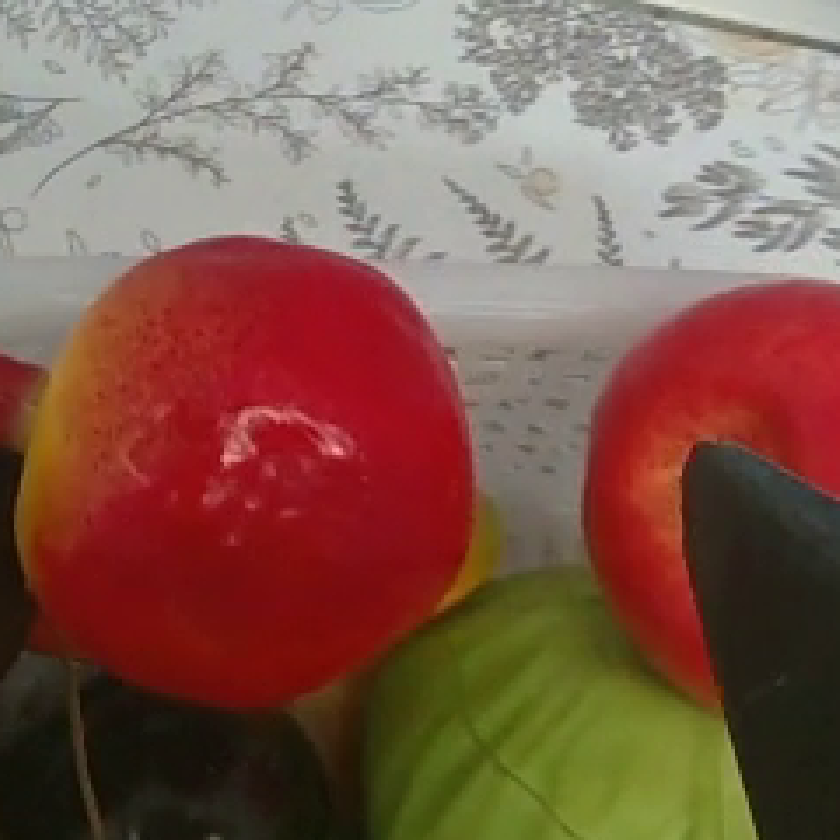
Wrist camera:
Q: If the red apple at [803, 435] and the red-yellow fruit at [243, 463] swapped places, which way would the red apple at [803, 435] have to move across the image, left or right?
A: left
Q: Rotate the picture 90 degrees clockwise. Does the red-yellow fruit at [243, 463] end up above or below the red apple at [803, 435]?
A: above
